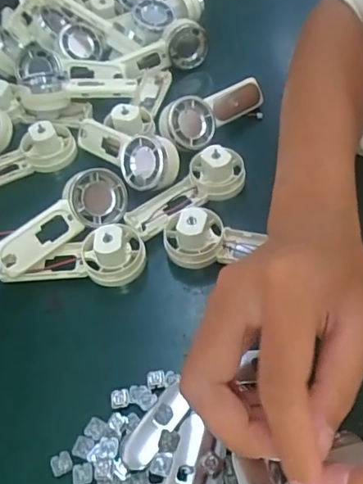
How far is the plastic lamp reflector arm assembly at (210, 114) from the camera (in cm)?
38.9
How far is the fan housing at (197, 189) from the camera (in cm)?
34.8
